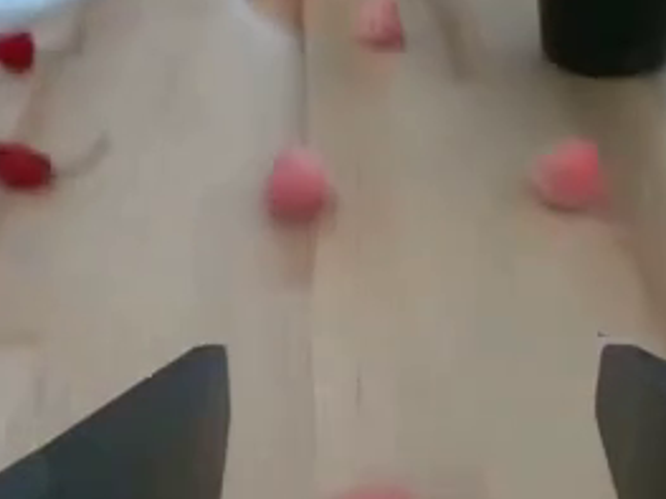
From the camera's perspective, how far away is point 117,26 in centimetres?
47.6

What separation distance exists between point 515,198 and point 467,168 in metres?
0.03

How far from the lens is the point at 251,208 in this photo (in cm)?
33.1

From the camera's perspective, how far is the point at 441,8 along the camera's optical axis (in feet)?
1.53

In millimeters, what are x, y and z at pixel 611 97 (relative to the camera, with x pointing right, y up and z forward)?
(130, 71, 380)

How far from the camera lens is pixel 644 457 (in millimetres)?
93

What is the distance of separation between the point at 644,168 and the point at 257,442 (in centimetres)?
19.8

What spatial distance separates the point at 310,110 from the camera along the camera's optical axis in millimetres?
387

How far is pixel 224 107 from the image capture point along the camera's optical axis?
395 mm

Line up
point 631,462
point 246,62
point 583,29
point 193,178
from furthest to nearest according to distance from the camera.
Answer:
point 246,62
point 583,29
point 193,178
point 631,462

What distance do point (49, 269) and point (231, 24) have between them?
0.21 meters

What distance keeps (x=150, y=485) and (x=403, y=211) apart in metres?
0.26

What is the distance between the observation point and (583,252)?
0.974ft

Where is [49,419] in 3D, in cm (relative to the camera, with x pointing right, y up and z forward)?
(-8.7, -5.2, 25.5)

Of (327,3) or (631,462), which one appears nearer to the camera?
(631,462)

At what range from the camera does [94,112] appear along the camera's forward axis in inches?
15.77

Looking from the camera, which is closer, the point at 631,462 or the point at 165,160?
the point at 631,462

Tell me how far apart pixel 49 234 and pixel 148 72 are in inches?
5.28

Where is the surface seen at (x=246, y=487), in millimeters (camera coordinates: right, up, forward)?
(-24, -66, 231)

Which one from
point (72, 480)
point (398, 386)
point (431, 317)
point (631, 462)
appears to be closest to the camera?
point (72, 480)

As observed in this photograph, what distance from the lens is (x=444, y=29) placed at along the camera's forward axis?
1.463ft

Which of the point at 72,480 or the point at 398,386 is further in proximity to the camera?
the point at 398,386

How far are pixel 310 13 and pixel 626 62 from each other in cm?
18.1
